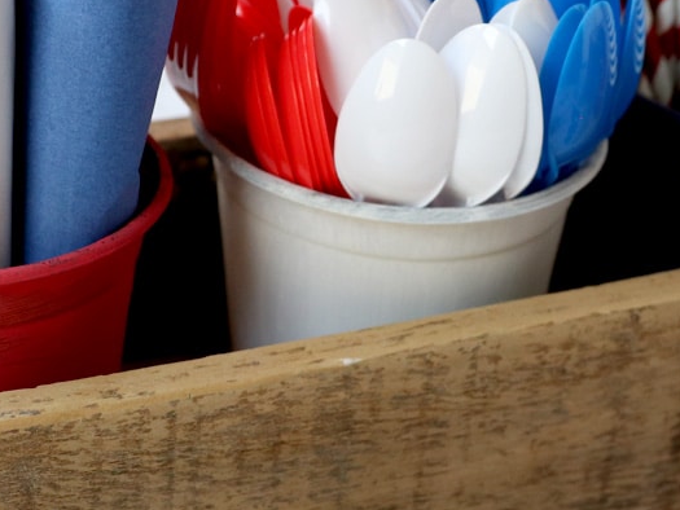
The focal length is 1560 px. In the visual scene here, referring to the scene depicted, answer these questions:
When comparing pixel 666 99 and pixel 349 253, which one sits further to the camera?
pixel 666 99

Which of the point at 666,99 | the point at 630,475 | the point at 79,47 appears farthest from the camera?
the point at 666,99

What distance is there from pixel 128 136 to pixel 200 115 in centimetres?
7

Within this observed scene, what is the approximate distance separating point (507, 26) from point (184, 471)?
17 cm

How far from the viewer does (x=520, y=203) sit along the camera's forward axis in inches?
19.4

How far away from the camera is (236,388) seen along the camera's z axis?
1.47 ft

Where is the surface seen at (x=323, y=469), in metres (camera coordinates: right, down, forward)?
(-0.01, 0.06, 0.47)

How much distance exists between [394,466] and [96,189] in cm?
13

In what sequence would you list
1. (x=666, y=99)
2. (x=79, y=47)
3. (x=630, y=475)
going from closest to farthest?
(x=79, y=47) < (x=630, y=475) < (x=666, y=99)

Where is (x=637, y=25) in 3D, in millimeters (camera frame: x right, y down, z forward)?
(99, -77, 519)

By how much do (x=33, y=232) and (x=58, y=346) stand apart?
0.04 meters

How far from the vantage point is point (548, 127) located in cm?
49

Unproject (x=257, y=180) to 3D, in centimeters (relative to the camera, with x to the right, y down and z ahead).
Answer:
(-3, -2, 50)

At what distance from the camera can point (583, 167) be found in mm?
523

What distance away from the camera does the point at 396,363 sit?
0.47 m

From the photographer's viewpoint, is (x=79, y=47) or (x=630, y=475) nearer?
(x=79, y=47)

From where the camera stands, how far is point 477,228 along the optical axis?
1.63ft

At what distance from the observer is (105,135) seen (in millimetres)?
449

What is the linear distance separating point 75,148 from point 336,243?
0.10 meters

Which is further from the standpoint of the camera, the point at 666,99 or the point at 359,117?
the point at 666,99

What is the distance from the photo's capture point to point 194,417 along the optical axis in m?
0.45

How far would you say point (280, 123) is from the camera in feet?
1.61

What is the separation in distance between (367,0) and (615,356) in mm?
141
